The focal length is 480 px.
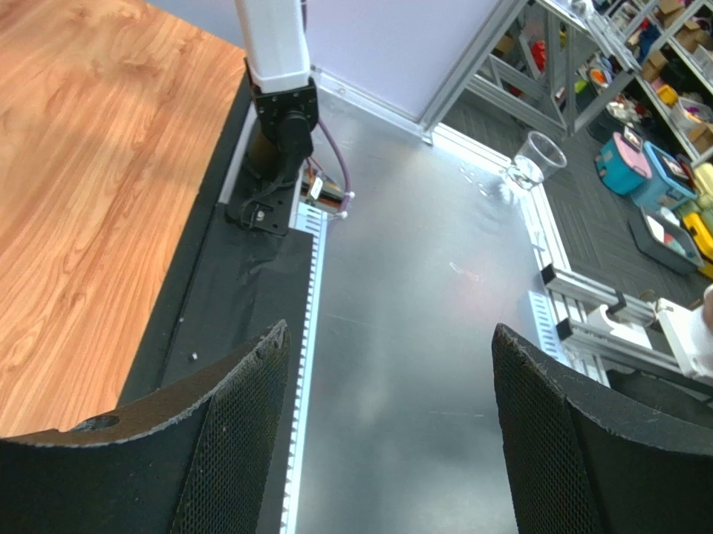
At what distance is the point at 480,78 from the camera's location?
281.3cm

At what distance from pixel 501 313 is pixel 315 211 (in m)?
0.29

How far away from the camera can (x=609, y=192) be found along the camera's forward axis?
11.237 ft

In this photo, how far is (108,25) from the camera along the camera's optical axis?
0.65 m

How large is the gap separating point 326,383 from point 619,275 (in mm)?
2741

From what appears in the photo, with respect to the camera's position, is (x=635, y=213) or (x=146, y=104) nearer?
(x=146, y=104)

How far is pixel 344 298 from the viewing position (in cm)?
55.3

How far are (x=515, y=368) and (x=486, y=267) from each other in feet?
2.06

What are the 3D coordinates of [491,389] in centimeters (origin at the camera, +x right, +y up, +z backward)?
(16.5, -15.0, -57.4)

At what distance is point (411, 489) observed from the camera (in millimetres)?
450

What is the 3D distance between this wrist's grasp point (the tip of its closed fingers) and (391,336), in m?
0.41

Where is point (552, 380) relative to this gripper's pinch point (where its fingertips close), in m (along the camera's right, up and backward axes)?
(0.029, -0.002, 0.055)

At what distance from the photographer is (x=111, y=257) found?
1.502 ft

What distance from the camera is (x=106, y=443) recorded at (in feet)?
0.19

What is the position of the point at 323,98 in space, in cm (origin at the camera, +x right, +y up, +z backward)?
(-5.1, 27.2, -78.5)

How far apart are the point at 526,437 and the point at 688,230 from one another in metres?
4.14

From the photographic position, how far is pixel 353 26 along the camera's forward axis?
30.22 inches

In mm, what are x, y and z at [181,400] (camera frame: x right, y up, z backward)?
(-31, -24, -88)

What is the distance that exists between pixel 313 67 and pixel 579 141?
357.8cm

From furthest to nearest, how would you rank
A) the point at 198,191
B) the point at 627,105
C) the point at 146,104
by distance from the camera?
1. the point at 627,105
2. the point at 146,104
3. the point at 198,191

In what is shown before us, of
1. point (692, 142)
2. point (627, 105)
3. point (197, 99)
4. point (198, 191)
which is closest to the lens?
point (198, 191)

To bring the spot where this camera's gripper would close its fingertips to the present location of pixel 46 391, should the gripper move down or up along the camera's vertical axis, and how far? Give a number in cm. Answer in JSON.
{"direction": "down", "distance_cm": 7.2}

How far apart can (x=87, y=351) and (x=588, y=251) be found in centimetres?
280.3

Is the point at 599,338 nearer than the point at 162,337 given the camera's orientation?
No

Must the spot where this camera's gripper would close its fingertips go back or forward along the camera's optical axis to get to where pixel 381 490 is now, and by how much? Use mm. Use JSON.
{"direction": "forward", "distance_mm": 288}

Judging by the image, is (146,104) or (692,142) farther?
(692,142)

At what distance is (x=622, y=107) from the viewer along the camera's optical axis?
4.04 m
